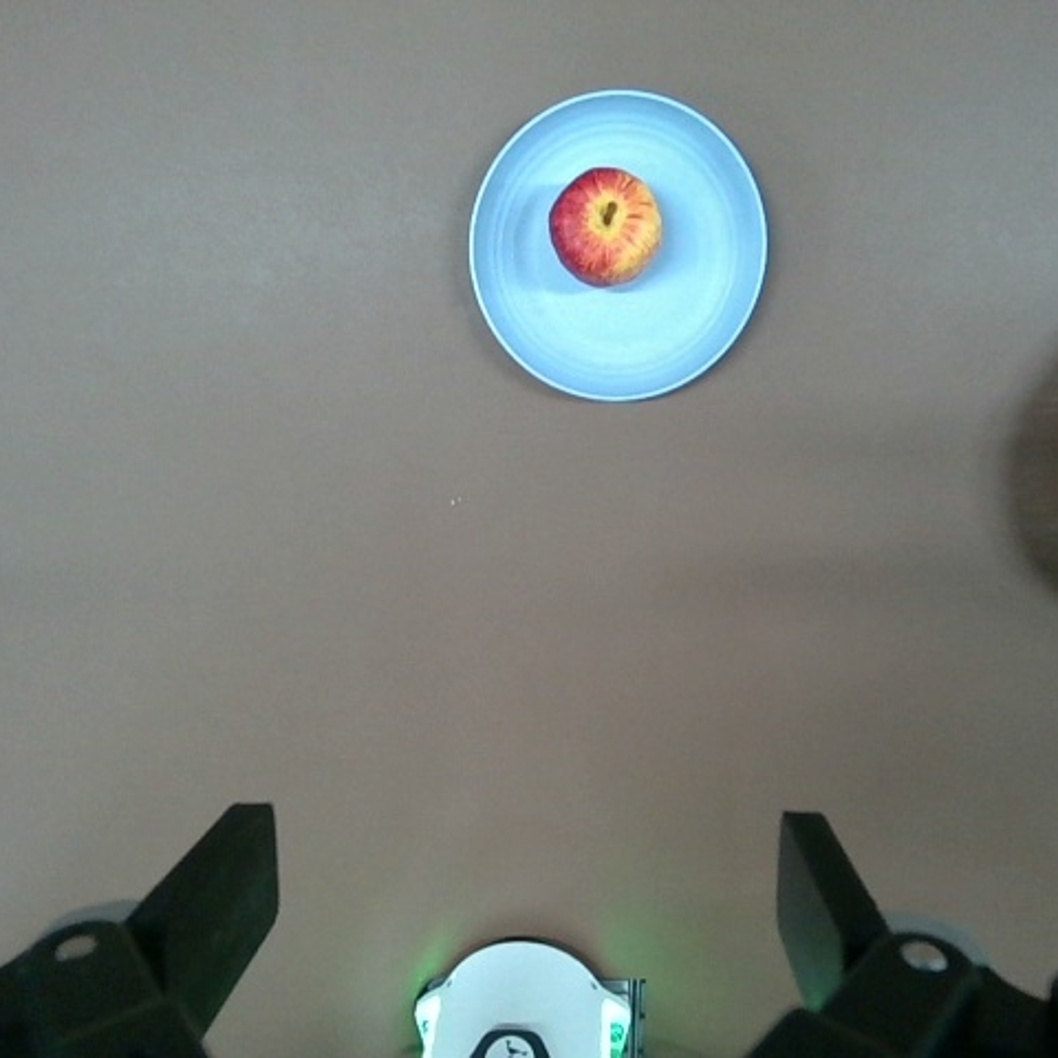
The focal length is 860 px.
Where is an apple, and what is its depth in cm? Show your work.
Pixel: (607, 225)
Edge pixels: (605, 168), (605, 285)
Size in pixels = 285 - 168 = 117 px
Physical size ~ 7.0 cm
Depth = focal length * physical size / size in pixels = 860 * 7.0 / 117 = 51.5 cm
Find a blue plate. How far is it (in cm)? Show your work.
Pixel: (635, 340)
Edge pixels: (618, 91), (618, 400)
Size in pixels = 400 - 91 = 309 px
Physical size ~ 19.9 cm
Depth = focal length * physical size / size in pixels = 860 * 19.9 / 309 = 55.4 cm
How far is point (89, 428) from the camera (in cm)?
63.2
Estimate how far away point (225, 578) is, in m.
0.660
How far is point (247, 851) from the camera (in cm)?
13.7
